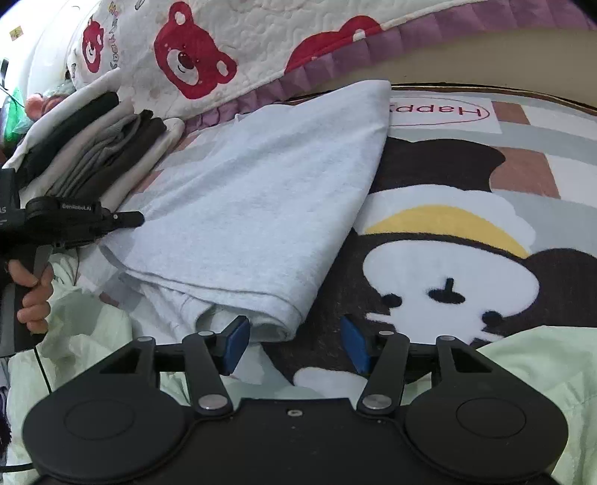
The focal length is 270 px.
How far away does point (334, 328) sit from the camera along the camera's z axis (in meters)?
0.166

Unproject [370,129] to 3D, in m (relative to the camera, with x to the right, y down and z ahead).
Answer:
(0.077, -0.129, 0.246)

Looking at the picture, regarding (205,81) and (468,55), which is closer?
(468,55)

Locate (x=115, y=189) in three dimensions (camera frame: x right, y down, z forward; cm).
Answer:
(-35.3, -14.2, 46.0)

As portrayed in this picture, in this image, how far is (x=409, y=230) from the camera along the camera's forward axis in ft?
0.610

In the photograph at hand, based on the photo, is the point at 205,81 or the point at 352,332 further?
the point at 205,81

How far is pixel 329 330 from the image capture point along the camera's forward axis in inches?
6.57

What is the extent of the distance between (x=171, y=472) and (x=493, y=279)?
0.181 meters

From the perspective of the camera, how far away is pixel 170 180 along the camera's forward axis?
0.438 meters

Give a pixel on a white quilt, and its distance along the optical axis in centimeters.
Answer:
[243, 49], 40.8 centimeters

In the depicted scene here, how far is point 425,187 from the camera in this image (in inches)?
8.02

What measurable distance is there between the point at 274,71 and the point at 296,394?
1.657 feet

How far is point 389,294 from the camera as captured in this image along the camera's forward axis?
164 mm

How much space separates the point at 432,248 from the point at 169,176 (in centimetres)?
45.2

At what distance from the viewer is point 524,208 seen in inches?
6.04

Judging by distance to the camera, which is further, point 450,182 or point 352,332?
point 450,182

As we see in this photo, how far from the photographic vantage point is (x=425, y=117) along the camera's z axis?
27.1cm
